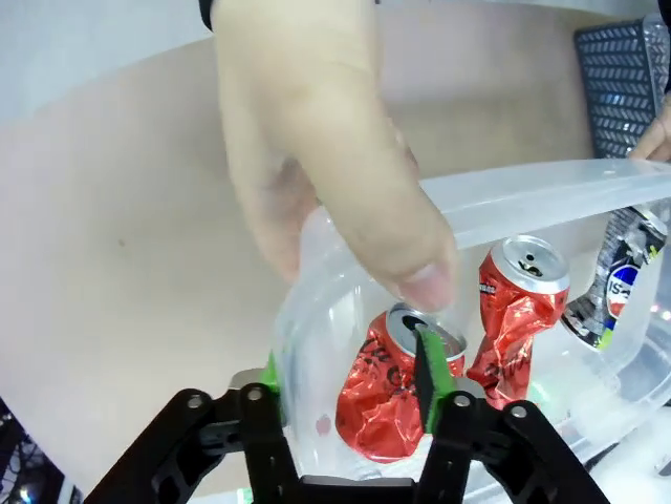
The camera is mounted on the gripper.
Operator: Which one is less deep in the scene, the spot at pixel column 46, row 464 or the spot at pixel column 42, row 238?
Robot: The spot at pixel column 42, row 238 is closest.
Operator: Now find how far the spot at pixel column 210, row 39 is from the spot at pixel column 553, row 149.
Robot: They're about 42.3 centimeters apart.
Operator: Can you tell how far the spot at pixel column 553, row 149 is from the camera?
Robot: Approximately 42.4 centimeters.
